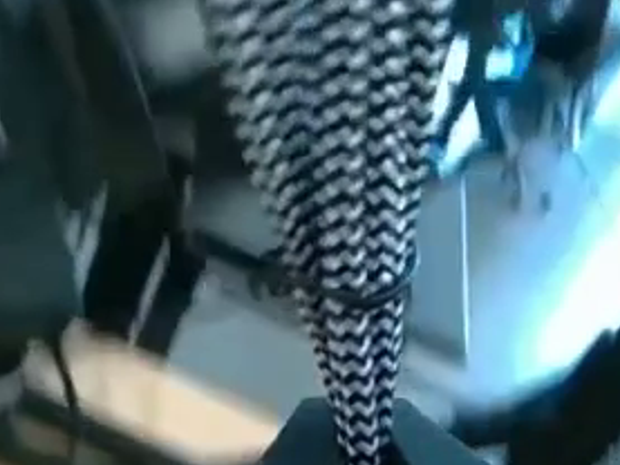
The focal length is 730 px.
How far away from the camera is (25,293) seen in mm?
455

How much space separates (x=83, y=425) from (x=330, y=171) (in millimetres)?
515

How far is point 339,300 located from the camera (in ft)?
0.284

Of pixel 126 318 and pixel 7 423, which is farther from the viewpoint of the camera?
pixel 126 318

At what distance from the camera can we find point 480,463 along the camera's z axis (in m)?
0.081

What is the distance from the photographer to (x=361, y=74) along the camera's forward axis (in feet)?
0.270

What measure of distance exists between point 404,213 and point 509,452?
413 millimetres

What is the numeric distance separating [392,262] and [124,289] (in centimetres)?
76.0

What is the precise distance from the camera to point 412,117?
83 millimetres

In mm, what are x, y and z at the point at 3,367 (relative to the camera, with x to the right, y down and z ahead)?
(-217, 96, 497)

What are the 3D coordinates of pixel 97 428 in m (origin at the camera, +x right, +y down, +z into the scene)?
(-0.165, 0.152, 0.544)

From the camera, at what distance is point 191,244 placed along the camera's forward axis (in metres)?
0.811

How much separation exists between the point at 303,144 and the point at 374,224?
0.49 inches

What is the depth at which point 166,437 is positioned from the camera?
586mm

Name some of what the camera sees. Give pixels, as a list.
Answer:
- braided cable (334, 157)

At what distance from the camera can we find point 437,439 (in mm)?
88

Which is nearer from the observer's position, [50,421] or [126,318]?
[50,421]
